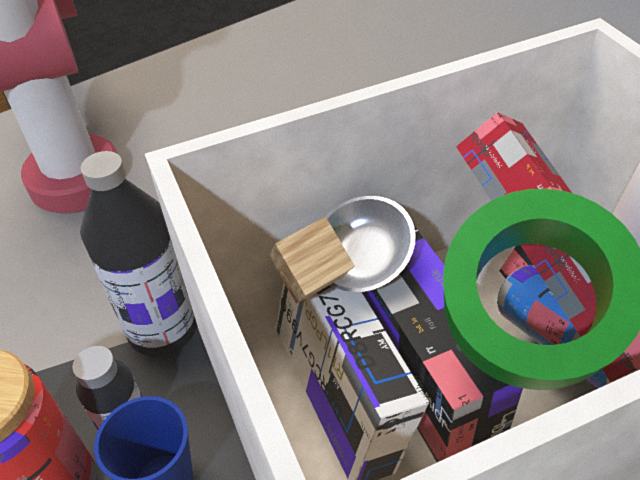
As far as I can tell, the cube at x=310, y=259 is 0.487 metres from the camera.
In this image, the depth of the bottle at x=135, y=259 is roughly 0.530 metres.
Of the spot at pixel x=158, y=275 and the spot at pixel x=22, y=146, nearest the camera position is the spot at pixel x=158, y=275.
The estimated depth of the box at x=352, y=379 from the camera is 0.489 metres.
Between the spot at pixel x=90, y=116 and the spot at pixel x=485, y=151, the one lying at greater depth is the spot at pixel x=90, y=116.
Looking through the camera, the spot at pixel x=290, y=424 is about 0.571 metres away.
Along the camera's viewing axis, the spot at pixel x=535, y=288 is 0.550 metres out.
